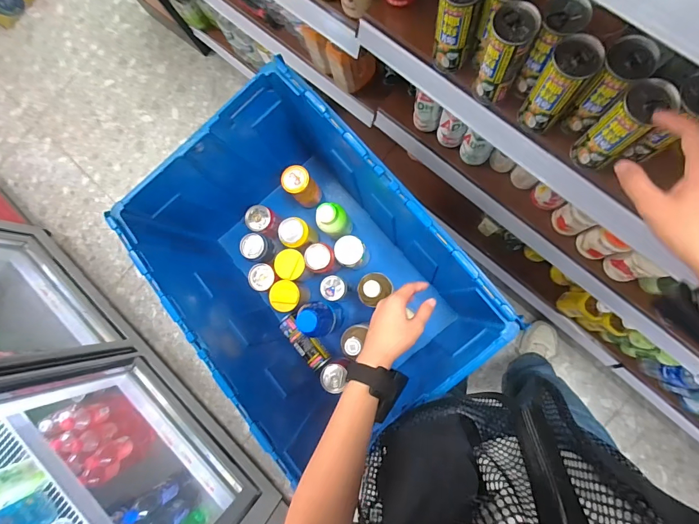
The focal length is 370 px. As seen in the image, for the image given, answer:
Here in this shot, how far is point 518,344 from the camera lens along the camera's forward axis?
1.20 m

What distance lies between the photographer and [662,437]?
44.08 inches

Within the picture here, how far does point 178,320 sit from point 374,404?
1.159ft

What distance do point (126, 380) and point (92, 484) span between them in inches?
11.34

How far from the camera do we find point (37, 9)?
1.50 metres

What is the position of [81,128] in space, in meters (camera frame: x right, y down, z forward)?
(-1.091, -0.545, 1.522)

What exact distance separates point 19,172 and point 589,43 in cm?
188.5

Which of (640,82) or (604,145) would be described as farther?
(604,145)

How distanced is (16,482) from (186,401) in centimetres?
50.6

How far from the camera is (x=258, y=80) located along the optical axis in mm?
637

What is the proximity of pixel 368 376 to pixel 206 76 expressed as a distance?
141.1 cm

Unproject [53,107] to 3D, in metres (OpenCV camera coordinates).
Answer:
(-1.214, -0.634, 1.532)

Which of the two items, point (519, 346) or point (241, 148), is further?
point (519, 346)

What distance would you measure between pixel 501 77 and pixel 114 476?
1.41 metres

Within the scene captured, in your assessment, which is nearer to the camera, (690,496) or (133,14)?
(690,496)

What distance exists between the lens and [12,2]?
144.7 cm

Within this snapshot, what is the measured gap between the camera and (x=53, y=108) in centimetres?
153.3

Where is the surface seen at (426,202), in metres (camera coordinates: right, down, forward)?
(0.235, -0.183, 1.141)

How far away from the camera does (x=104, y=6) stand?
1.51 meters

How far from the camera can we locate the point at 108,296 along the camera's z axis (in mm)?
1474

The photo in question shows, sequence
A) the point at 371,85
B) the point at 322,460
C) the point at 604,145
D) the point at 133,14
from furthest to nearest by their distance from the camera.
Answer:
the point at 133,14 → the point at 371,85 → the point at 604,145 → the point at 322,460

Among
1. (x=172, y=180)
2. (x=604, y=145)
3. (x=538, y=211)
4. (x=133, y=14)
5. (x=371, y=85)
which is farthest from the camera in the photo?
(x=133, y=14)

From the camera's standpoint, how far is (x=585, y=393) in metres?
1.15
